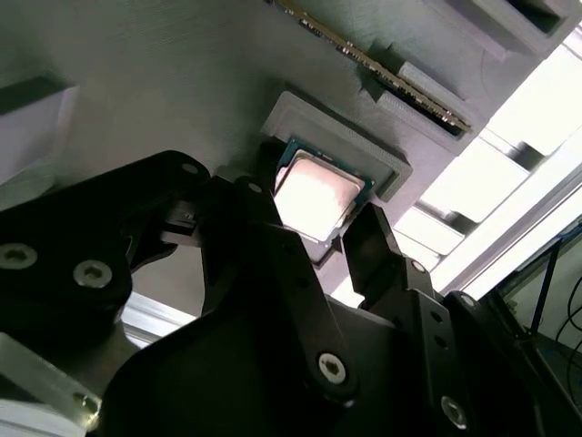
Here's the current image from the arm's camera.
* **the cpu at pixel 314,195 depth value:** 14 cm.
* **nearer the camera, the surface at 42,327 or the surface at 436,258:** The surface at 42,327.
* **depth of the grey tray at pixel 311,126:** 13 cm.
* **the surface at 177,283 z distance from camera:** 19 cm.
* **the surface at 436,220 camera distance:** 17 cm.
* **shallower of the surface at 36,196 and the surface at 187,357:** The surface at 187,357.
